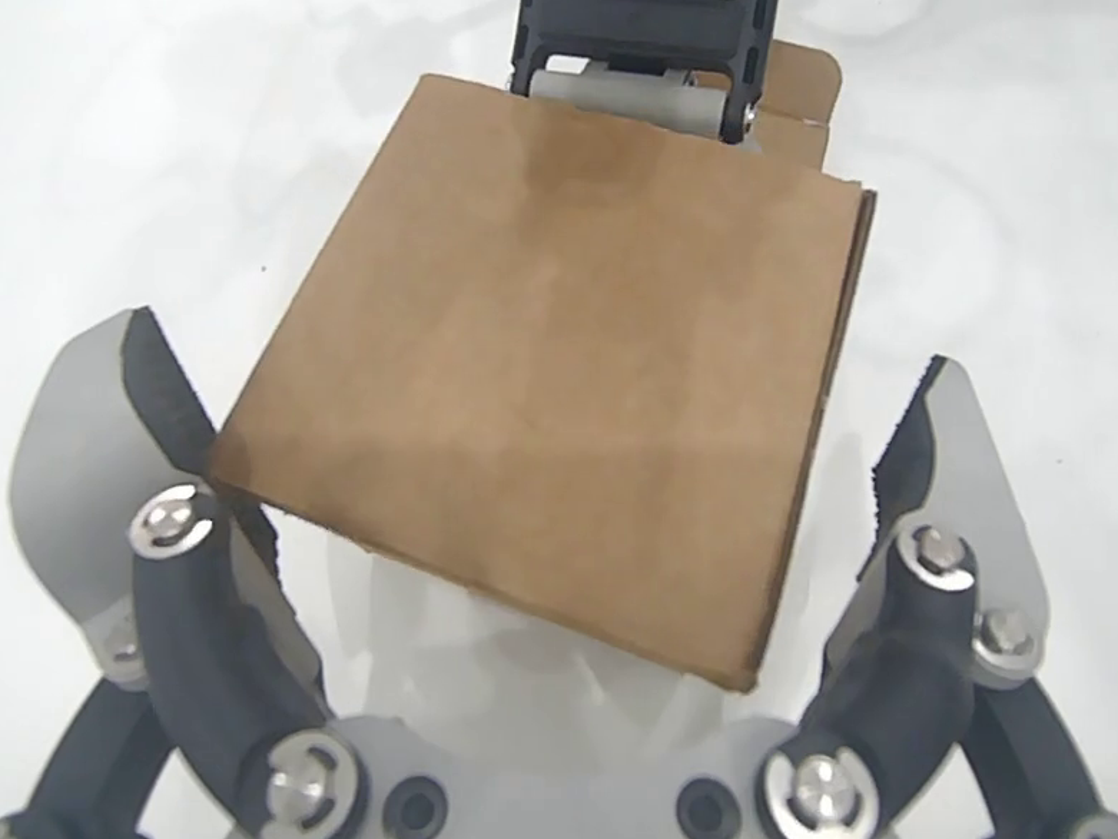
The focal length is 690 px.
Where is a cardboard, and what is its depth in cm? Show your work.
Location: (546, 372)
Endpoints: (348, 208), (827, 391)
Span in the image = √((827 − 348)² + (391 − 208)²) = 513 px
Actual span ≈ 8.4 cm
Distance from the camera = focal length × actual span / span in the image = 690 × 8.4 / 513 = 11.3 cm
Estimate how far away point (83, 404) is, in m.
0.091
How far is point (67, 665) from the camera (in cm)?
16.1
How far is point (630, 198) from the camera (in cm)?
11.7
